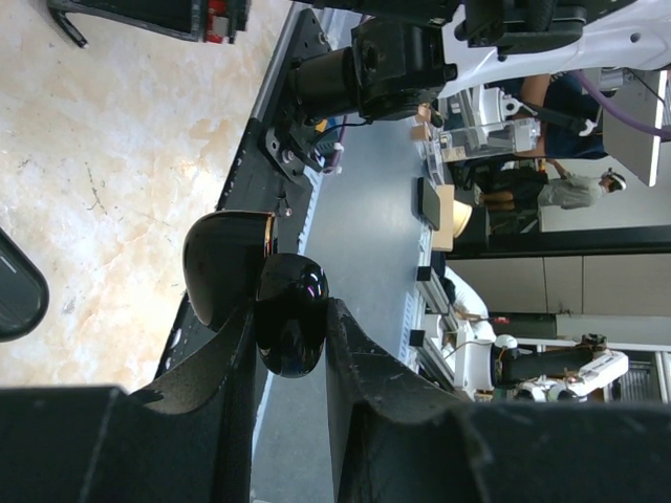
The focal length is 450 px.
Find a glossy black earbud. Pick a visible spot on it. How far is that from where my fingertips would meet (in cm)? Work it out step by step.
Where the fingertips would meet: at (293, 310), depth ≈ 14.9 cm
Glossy black earbud: at (294, 287), depth ≈ 12.9 cm
Ahead = object depth − fingertip depth = 12.9 − 14.9 = -2.0 cm
Right of the fingertips ≈ 0.0 cm
Down from the fingertips ≈ -0.9 cm
Distance = √(ahead² + right² + down²) = √((-2.0)² + 0.0² + (-0.9)²) = 2.2 cm
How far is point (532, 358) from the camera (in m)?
0.912
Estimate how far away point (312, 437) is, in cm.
46.8
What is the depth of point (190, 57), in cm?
34.1
